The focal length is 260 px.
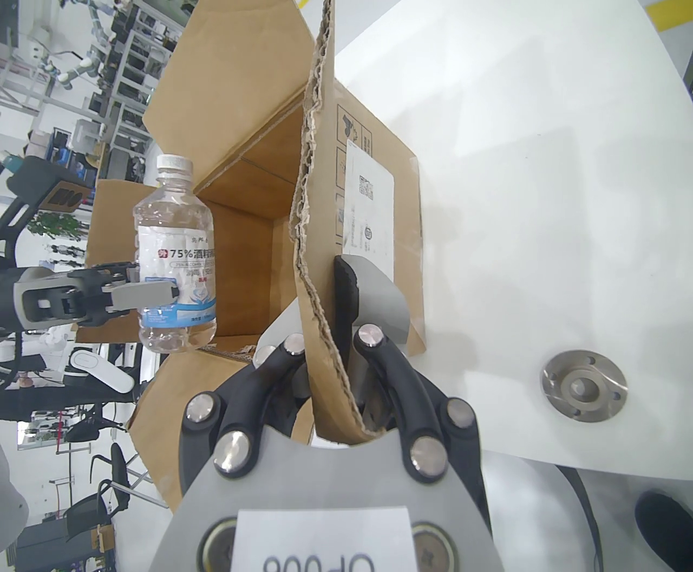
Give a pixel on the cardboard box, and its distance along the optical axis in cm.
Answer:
(243, 81), 24.0 cm

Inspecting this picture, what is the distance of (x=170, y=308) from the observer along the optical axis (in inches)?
9.02

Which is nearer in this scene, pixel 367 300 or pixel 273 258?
pixel 367 300

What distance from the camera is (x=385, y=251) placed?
0.221m

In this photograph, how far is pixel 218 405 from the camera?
0.070m

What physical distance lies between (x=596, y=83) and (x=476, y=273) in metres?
0.199

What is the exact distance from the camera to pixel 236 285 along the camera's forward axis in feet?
1.344

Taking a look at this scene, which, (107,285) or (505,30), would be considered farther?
(505,30)

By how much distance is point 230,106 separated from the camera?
26.5 cm

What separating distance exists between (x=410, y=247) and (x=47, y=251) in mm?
6761

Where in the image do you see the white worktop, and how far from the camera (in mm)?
[541, 162], 226 mm

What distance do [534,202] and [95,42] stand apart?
6224mm

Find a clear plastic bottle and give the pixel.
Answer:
(174, 238)

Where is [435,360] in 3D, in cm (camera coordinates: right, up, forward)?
(10.9, -9.3, 28.0)

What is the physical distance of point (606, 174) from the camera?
0.194m

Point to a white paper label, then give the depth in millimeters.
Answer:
[368, 206], 200 millimeters

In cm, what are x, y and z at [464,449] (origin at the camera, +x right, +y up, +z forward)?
(3.2, -4.2, 6.0)

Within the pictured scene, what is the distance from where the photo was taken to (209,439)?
63 millimetres

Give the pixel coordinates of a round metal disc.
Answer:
(584, 385)

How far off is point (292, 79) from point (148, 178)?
5.312 m

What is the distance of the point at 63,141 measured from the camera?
3.937 m

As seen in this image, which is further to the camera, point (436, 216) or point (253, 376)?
point (436, 216)
